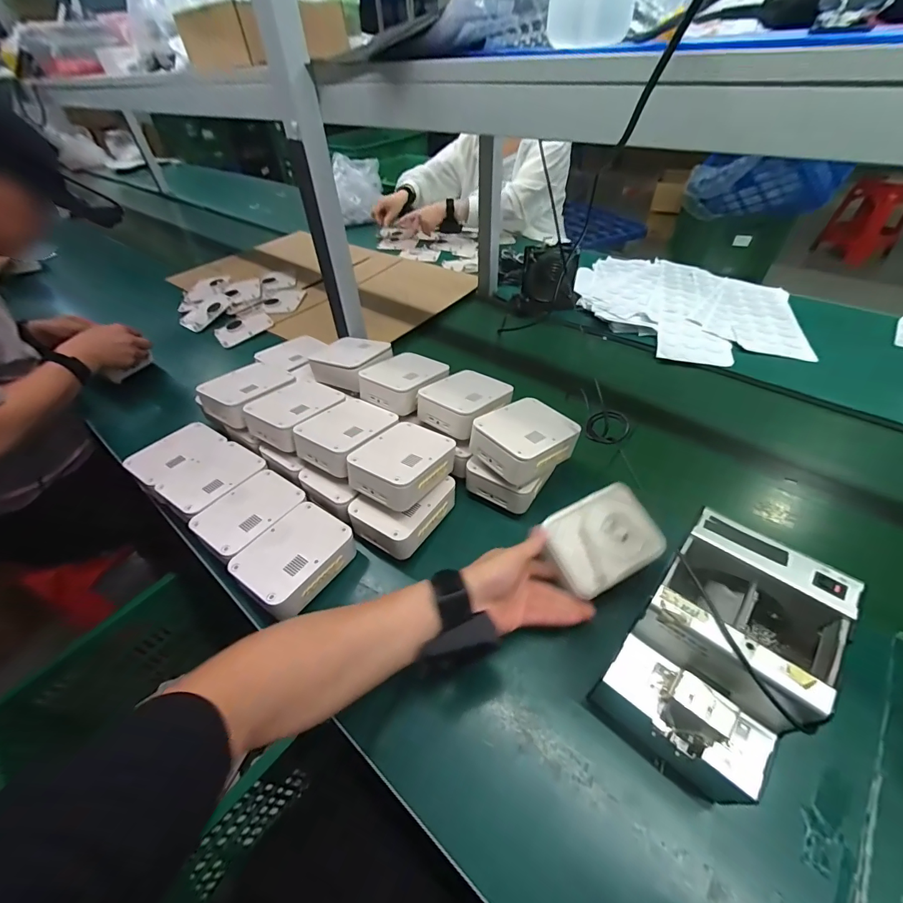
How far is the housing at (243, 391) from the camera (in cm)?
66.3
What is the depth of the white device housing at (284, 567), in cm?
51.1
